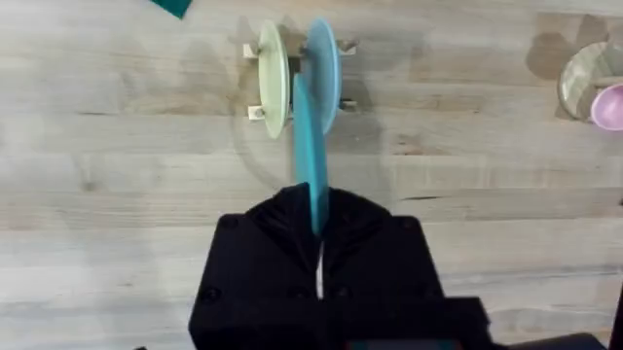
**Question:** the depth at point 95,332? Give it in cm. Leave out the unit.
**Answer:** 45.0

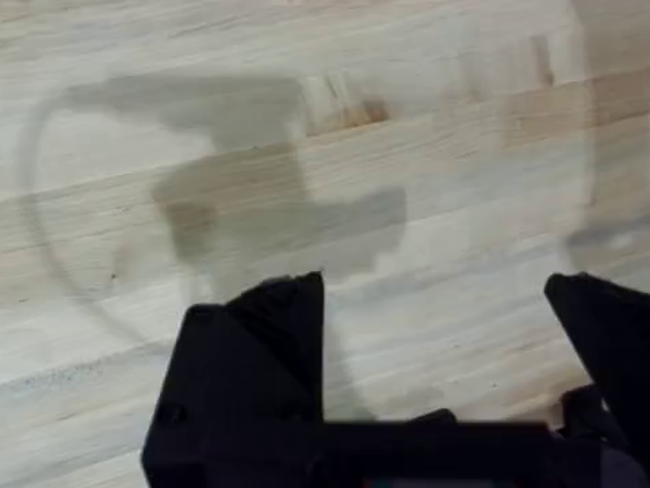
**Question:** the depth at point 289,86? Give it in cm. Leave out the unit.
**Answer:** 39.9

